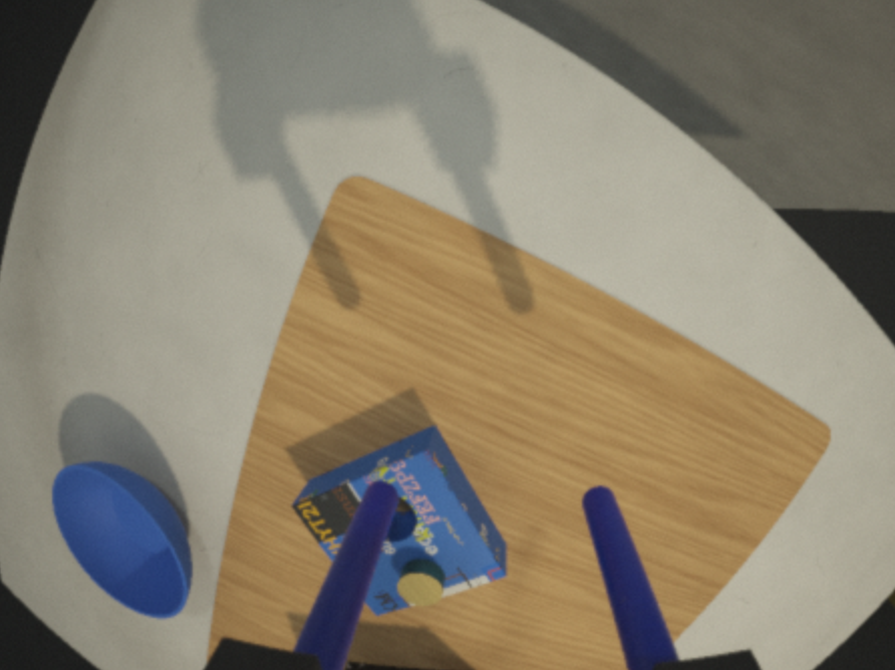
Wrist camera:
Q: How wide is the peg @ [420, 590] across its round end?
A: 2.3 cm
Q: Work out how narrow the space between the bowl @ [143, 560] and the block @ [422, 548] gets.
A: 8.5 cm
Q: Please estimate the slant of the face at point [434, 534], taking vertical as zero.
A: 90°
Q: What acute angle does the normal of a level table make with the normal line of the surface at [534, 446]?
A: 0°
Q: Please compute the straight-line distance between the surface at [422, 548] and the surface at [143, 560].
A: 22.2 cm
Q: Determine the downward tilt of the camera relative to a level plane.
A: 75°
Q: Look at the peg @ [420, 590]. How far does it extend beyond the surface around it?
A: 1.2 cm
